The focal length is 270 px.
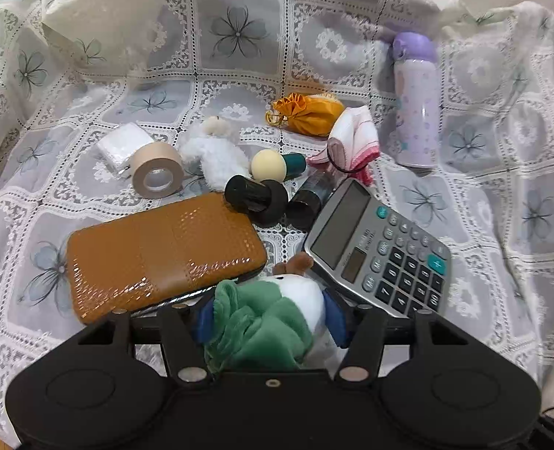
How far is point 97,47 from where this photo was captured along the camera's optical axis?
265 mm

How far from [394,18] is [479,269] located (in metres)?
0.329

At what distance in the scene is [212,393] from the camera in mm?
53

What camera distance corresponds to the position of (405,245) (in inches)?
9.41

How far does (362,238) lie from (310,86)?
21.2 cm

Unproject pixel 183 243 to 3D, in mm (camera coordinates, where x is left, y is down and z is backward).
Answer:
(67, 13, -189)

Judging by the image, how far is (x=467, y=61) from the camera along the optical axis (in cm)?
27.2

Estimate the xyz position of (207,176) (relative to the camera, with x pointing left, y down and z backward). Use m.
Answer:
(0.059, -0.042, -0.229)

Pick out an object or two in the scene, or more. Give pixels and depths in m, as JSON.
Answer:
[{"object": "purple bottle", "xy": [417, 101], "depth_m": 0.294}, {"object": "brown glossy case", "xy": [162, 255], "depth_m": 0.180}, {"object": "white packet", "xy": [125, 147], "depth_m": 0.233}, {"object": "green-and-white plush toy", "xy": [261, 321], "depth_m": 0.121}, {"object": "orange pouch", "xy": [308, 113], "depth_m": 0.305}, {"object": "pink-and-white cloth", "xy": [352, 141], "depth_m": 0.247}]

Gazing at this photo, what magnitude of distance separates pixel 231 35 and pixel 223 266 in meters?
0.277

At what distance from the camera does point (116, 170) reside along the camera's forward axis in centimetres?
23.1

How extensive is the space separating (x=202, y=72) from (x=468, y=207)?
40.8cm

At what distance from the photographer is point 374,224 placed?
0.245 meters

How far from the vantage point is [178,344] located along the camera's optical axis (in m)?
0.072

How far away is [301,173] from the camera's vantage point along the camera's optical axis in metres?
0.289

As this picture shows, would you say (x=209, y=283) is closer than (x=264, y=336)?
No

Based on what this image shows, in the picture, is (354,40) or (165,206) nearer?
(165,206)

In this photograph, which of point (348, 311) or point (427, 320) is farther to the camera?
point (348, 311)
